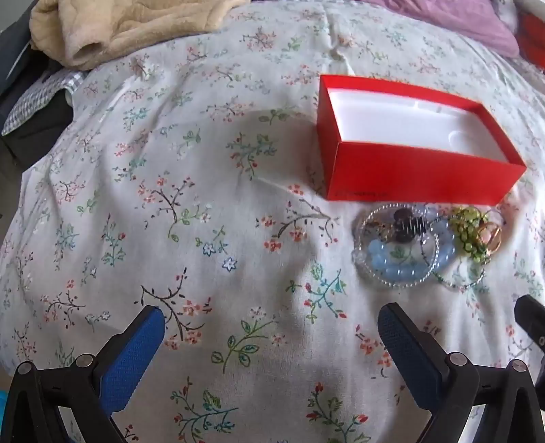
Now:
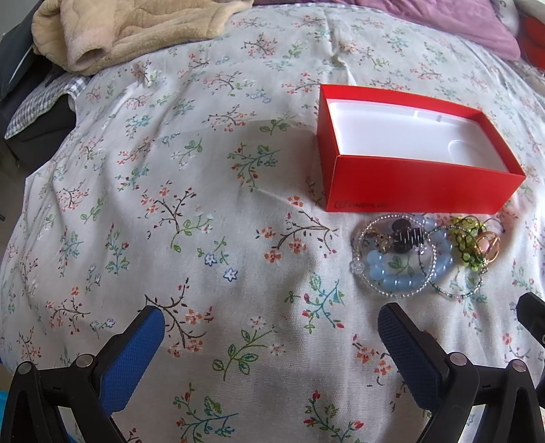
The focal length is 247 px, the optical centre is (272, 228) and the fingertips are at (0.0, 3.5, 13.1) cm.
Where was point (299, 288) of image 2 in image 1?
[300, 277]
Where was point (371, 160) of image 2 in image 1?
[373, 147]
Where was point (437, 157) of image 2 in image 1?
[438, 146]
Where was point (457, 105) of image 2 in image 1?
[456, 97]
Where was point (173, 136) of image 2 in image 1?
[171, 127]
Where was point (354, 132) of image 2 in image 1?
[355, 120]
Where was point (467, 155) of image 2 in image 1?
[468, 147]
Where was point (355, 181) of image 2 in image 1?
[355, 167]
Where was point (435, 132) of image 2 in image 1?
[435, 123]
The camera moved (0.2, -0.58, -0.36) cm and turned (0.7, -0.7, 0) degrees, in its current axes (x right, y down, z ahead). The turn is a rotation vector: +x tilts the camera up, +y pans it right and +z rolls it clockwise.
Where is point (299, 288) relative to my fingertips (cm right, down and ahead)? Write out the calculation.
Same point in image 1: (300, 277)
Lens distortion: small
Without the rotation = (300, 277) rotated by (-0.7, 0.7, 0) degrees = (303, 280)
Parallax in y = 280 - 288 = -8 px, too small to triangulate
Estimated depth ≈ 15.6 cm
Right of the camera = (x - centre x) · depth / focal length = (299 - 272) · 15.6 / 247 = 1.7 cm
Down from the camera = (y - centre y) · depth / focal length = (288 - 228) · 15.6 / 247 = 3.8 cm
Offset = (right, down, depth) - fingertips = (1.7, 3.8, 15.6) - (0.0, 3.5, 13.1) = (1.7, 0.3, 2.5) cm
Would closing now pinch that exact spot? no
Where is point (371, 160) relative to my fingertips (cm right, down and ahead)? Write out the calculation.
Same point in image 1: (373, 147)
Lens distortion: too large to triangulate
Estimated depth ≈ 13.6 cm
Right of the camera ≈ 5.9 cm
Down from the camera ≈ -4.1 cm
Offset = (right, down, depth) - fingertips = (5.9, -4.1, 13.6) - (0.0, 3.5, 13.1) = (5.9, -7.6, 0.5) cm
Would closing now pinch that exact spot? no
